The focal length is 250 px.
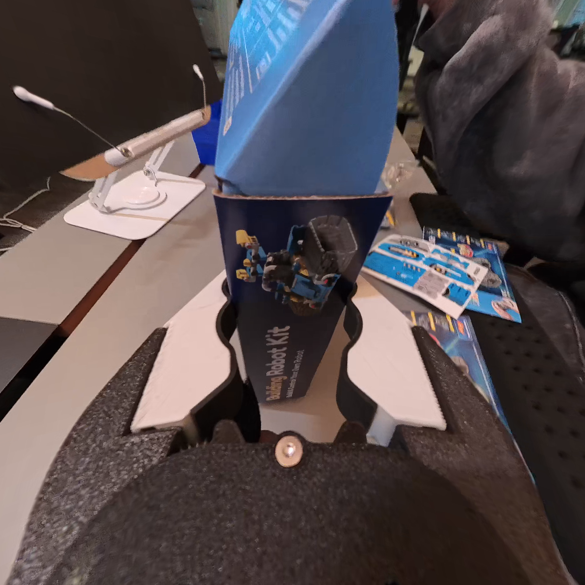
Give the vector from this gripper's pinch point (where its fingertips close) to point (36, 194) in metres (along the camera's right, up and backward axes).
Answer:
(-1.727, 0.643, -1.500)

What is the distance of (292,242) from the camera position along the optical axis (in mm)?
90

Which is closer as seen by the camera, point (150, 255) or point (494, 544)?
point (494, 544)

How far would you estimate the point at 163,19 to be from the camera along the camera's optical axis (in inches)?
14.85

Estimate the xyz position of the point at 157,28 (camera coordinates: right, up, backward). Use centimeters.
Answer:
(-20.2, 39.6, -36.9)

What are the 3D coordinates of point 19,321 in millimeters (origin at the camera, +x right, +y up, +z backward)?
(-328, -35, -295)

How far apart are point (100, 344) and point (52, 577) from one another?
309mm

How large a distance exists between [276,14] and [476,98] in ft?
1.23

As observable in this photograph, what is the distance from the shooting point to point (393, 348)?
0.267 feet

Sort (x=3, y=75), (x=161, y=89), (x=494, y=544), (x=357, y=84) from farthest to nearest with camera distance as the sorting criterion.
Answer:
(x=161, y=89), (x=3, y=75), (x=357, y=84), (x=494, y=544)

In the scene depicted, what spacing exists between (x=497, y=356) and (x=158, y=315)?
0.42 metres

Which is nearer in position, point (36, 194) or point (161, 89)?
point (161, 89)

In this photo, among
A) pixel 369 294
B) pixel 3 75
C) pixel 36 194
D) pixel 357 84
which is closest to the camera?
pixel 357 84

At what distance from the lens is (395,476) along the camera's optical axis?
0.05m

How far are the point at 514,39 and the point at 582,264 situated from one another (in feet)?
1.08

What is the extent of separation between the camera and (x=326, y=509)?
44 millimetres

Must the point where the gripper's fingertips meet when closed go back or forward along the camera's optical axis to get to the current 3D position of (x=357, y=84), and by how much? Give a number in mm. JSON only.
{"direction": "back", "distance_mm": 92}

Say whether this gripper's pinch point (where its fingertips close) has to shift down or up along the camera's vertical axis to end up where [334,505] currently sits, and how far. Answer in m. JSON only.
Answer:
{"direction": "down", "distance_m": 0.053}

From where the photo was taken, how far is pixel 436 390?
6.8 centimetres

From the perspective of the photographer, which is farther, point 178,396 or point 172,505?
point 178,396

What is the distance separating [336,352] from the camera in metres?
0.30

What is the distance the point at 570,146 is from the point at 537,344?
260mm

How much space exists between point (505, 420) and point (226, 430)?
33.1cm

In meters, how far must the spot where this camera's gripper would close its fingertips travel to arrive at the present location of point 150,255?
0.33

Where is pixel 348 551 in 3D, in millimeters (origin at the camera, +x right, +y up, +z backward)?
(9, -41, -39)

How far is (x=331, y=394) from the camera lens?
0.883ft

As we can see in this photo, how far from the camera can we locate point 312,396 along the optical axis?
0.872ft
